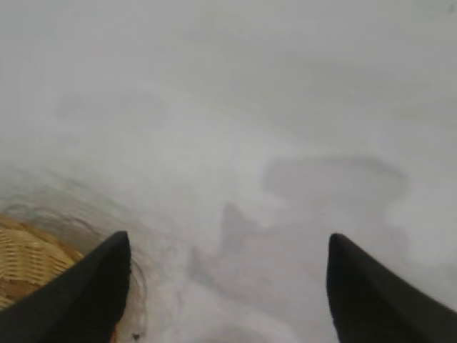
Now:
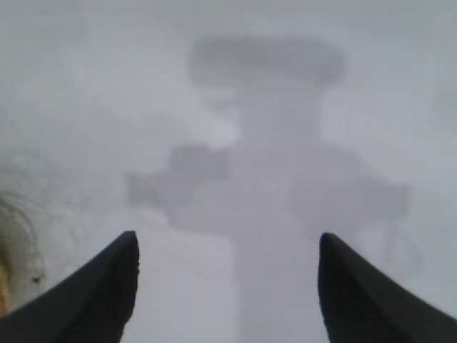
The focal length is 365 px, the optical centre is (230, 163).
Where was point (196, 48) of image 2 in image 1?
[321, 149]
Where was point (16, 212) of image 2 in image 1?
[133, 266]
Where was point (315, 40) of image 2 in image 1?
[437, 157]
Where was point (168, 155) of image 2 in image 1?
[280, 238]
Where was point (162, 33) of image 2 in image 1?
[294, 133]
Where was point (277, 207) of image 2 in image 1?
hidden
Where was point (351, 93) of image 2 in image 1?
out of view
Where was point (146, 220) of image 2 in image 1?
[248, 298]
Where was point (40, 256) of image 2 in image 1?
[145, 313]
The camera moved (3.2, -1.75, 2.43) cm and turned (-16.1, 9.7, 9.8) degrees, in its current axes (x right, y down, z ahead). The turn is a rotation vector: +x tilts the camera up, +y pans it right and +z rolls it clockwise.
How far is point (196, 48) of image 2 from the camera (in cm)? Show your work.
Match in image 1: (321, 149)
Lens distortion: small
Corrected for the turn = (321, 149) rotated by (16.1, -9.7, -9.8) degrees = (248, 34)
Shift in x = 248 - 196 = 52 px
Pixels from centre = 248 - 230 = 18 px
Depth = (focal length * move right - pixels from centre * move ahead) / shift = (365 * 3.2 - 18 * 2.43) / 52 = (1168 - 43.74) / 52 = 1124.26 / 52 = 21.6 cm
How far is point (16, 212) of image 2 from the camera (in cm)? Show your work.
Match in image 1: (133, 266)
Lens distortion: small
Corrected for the turn = (133, 266) rotated by (16.1, -9.7, -9.8) degrees = (80, 184)
Shift in x = 80 - 16 = 64 px
Pixels from centre = 80 - 230 = -150 px
Depth = (focal length * move right - pixels from centre * move ahead) / shift = (365 * 3.2 - (-150) * 2.43) / 64 = (1168 - (-364.5)) / 64 = 1532.5 / 64 = 23.9 cm
